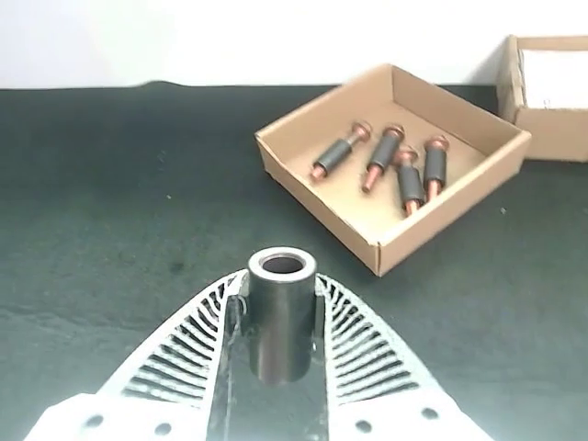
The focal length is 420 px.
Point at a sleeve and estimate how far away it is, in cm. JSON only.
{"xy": [280, 318], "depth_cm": 11.9}
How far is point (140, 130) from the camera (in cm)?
45.7
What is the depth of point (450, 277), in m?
0.289
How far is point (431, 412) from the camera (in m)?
0.078
